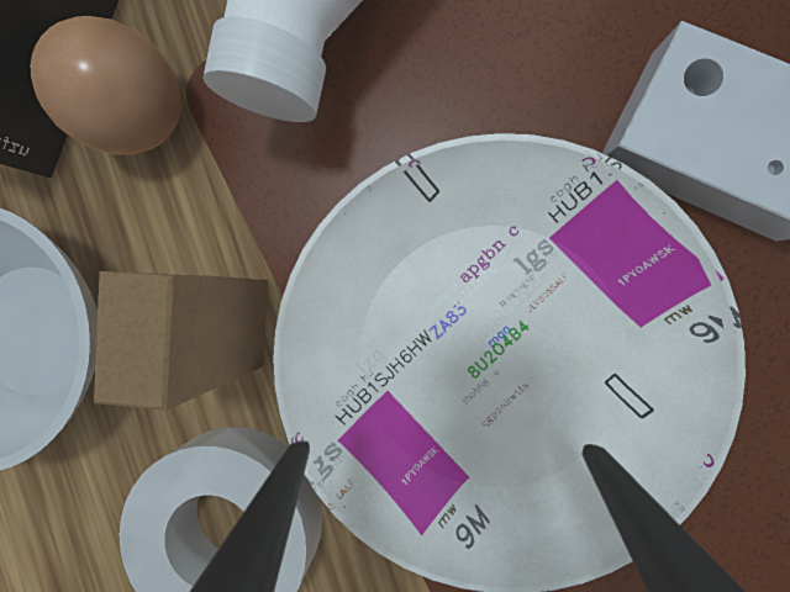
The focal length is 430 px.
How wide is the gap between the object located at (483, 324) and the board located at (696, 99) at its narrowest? approximately 0.2 inches
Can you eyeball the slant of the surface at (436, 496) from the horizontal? approximately 29°
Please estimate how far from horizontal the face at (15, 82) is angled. approximately 90°
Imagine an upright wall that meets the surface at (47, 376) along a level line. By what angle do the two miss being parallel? approximately 90°
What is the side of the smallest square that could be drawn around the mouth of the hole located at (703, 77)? approximately 0.4 inches
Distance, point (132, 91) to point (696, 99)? approximately 6.4 inches
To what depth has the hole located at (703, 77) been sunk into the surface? approximately 0.5 inches
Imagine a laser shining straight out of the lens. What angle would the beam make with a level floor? approximately 84°
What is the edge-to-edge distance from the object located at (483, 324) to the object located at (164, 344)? approximately 0.4 inches
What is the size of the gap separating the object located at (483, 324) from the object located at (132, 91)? approximately 2.4 inches
